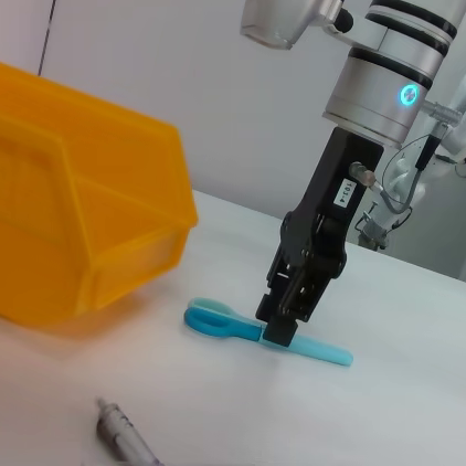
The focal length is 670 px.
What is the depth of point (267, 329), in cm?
44.5
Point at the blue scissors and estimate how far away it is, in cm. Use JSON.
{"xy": [220, 320], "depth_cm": 45.7}
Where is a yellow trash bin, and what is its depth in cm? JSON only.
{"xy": [21, 235], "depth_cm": 37.4}
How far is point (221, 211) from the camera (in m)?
0.733
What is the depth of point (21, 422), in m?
0.317
